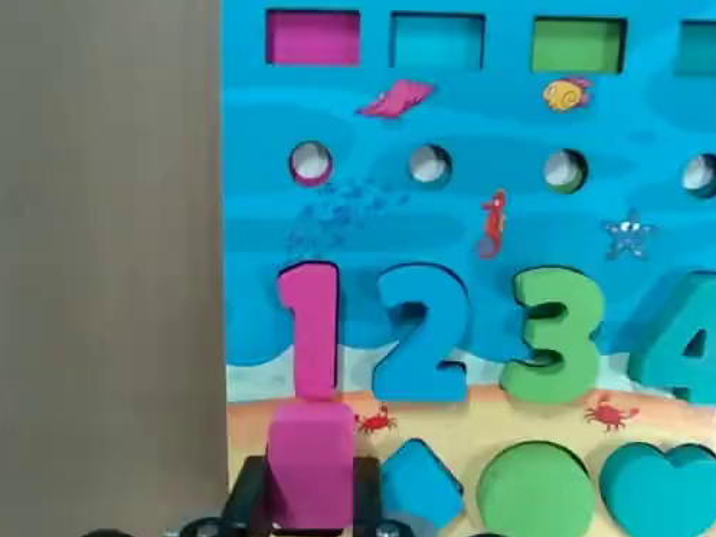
> What's the z-distance of the blue diamond near 418,483 from the camera?
Approximately 16.2 cm.
> What's the camera depth reading for pixel 623,481?
Estimated at 16.3 cm.
> How much distance separates the camera from pixel 368,104?
Around 15.3 cm.
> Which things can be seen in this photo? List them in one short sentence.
There is a sea-themed puzzle board with colourful number and shape pieces, a black gripper holding a pink block, and a plain grey-brown surface.
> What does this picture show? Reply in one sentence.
A black gripper holds a pink block over a children's sea-themed puzzle board with coloured numbers 1 to 4, shapes and cut-out slots.
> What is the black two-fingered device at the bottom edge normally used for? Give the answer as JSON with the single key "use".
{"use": "gripping and moving objects"}
> What is the distance between the camera and pixel 428,117?
Around 15.4 cm.
